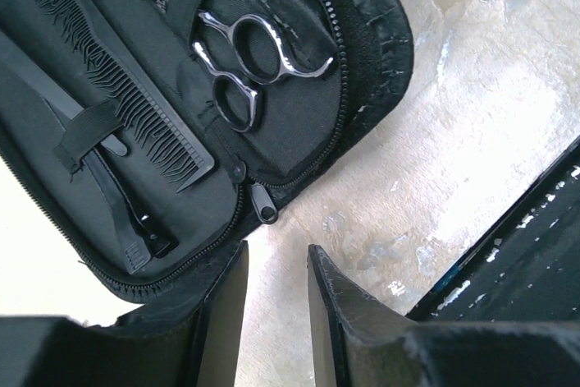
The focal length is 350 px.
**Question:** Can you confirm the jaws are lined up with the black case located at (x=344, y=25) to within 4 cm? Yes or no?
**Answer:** No.

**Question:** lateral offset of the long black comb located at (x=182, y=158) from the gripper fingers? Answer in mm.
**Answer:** Left by 44 mm.

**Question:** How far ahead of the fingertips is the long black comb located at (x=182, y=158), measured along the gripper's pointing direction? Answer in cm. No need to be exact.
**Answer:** 4 cm.

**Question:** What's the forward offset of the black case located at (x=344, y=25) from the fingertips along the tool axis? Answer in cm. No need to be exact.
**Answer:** 1 cm.

